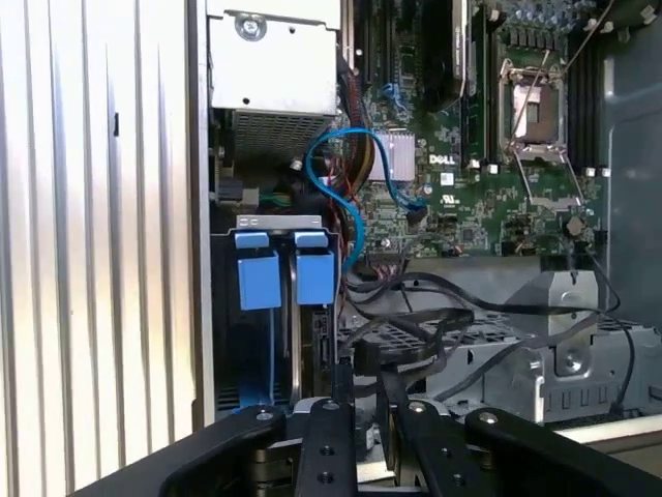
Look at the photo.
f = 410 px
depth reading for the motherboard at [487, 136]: 0.370 m.
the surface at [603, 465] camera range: 0.078 m.
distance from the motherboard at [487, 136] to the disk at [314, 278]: 0.247 m.
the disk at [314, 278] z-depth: 0.216 m.
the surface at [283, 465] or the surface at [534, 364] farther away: The surface at [534, 364].
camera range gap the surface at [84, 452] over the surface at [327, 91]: 0.118 m.
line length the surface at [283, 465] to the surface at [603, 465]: 0.067 m.
